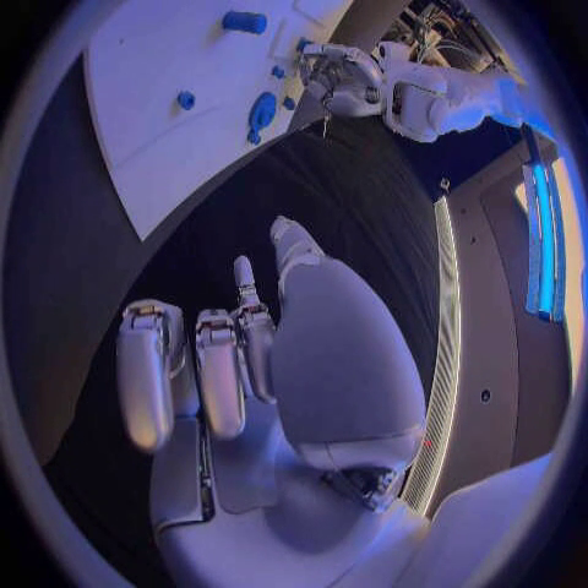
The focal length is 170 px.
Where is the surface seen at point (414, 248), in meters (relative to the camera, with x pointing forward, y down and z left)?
(1.207, -0.323, -1.120)

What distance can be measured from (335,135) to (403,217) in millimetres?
823

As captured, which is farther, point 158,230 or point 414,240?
point 414,240

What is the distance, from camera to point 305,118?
1.286 feet

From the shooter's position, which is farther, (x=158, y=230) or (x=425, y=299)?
(x=425, y=299)

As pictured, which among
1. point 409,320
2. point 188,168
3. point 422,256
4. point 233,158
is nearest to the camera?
point 188,168

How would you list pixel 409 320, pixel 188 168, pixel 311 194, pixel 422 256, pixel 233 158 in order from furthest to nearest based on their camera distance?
pixel 422 256, pixel 409 320, pixel 311 194, pixel 233 158, pixel 188 168

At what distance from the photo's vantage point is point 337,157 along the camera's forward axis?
949mm

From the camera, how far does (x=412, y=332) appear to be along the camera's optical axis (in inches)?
38.40

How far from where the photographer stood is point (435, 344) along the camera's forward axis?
1.149 meters

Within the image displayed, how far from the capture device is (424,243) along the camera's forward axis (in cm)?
136.2

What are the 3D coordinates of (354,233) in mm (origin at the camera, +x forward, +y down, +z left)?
(858, -267, -365)

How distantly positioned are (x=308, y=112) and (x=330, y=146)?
72.3cm

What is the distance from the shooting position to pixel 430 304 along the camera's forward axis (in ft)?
3.913

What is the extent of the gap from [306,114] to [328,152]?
660 mm

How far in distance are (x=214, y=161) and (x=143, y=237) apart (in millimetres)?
147

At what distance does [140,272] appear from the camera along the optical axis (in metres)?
0.213

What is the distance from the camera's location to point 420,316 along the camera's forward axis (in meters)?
1.065

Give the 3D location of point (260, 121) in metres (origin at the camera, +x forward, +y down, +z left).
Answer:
(0.226, -0.237, 0.050)

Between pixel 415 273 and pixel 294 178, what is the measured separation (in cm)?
113.7

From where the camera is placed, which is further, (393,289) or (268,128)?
(393,289)

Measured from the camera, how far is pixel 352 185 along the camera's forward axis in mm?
945

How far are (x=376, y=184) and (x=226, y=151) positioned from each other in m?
1.299
